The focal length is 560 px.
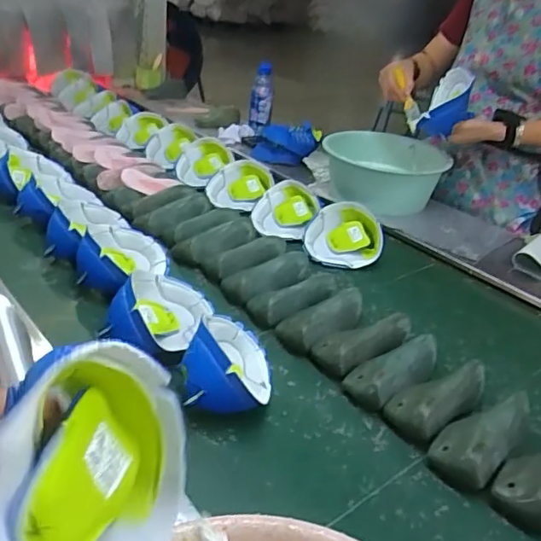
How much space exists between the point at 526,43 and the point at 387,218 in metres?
0.505

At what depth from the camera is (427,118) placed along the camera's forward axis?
1.313m

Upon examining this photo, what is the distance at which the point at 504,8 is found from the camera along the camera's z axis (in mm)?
1326

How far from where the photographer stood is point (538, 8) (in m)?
1.267

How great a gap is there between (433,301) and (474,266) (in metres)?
0.185

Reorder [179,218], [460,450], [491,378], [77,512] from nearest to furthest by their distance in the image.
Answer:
[77,512] < [460,450] < [491,378] < [179,218]

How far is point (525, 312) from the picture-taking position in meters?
1.069

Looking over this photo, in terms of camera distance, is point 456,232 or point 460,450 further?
point 456,232

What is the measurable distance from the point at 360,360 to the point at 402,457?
16.9 centimetres

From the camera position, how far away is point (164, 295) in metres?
0.896

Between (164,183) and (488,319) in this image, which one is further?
(164,183)

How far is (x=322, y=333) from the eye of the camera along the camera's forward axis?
0.871 meters

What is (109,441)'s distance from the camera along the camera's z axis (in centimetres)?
30.2

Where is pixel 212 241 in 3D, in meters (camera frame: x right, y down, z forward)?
(-0.113, -0.055, 1.082)

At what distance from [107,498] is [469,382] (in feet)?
1.931

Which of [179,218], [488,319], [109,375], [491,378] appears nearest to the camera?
[109,375]

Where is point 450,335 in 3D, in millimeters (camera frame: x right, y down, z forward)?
(313, 113, 970)

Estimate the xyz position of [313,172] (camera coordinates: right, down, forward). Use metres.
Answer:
(0.123, -0.279, 1.597)

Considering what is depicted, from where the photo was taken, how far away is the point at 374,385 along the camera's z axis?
0.770m

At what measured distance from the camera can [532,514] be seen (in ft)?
2.028

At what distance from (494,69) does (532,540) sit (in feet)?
3.592

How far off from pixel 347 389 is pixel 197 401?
232 millimetres
